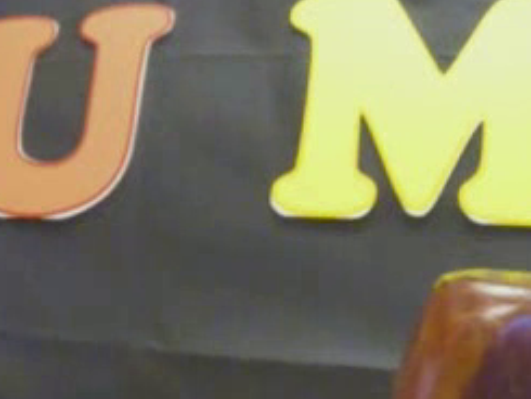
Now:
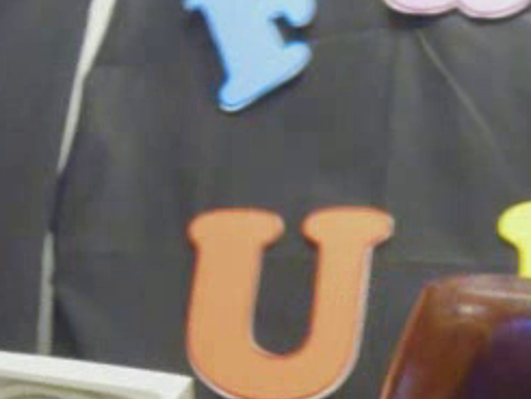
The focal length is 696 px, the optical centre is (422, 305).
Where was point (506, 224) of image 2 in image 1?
[297, 15]
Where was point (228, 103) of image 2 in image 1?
out of view
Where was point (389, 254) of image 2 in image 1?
[169, 49]
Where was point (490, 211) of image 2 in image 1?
[281, 3]
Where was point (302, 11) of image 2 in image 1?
out of view
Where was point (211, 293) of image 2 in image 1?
out of view
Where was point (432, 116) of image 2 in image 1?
out of view
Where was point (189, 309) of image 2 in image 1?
out of view
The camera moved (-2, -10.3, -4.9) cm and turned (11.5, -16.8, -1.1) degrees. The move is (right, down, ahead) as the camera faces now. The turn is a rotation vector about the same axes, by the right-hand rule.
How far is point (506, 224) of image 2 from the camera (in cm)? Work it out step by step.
In image 1: (297, 15)
Lens distortion: too large to triangulate
Estimated depth ≈ 82.8 cm
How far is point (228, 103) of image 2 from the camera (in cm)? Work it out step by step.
In image 1: out of view, so can't triangulate
Estimated depth ≈ 97.8 cm
